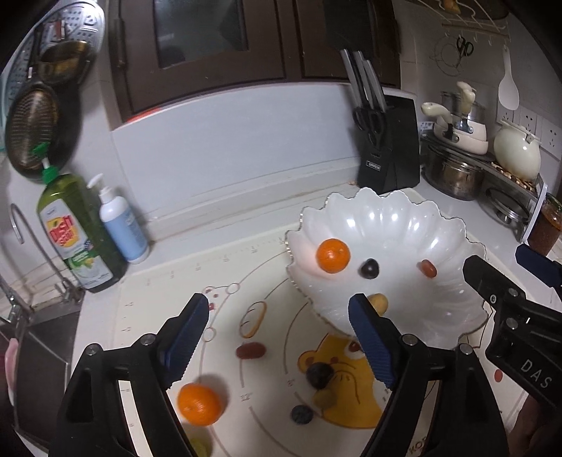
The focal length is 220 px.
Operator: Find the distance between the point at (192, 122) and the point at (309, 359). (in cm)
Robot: roughly 41.2 centimetres
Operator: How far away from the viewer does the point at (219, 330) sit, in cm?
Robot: roughly 25.1 centimetres
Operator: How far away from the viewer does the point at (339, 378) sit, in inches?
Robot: roughly 7.5 inches
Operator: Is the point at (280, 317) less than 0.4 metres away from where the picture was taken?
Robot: yes
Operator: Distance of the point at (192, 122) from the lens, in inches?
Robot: roughly 13.0 inches
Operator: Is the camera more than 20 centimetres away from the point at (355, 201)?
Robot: yes
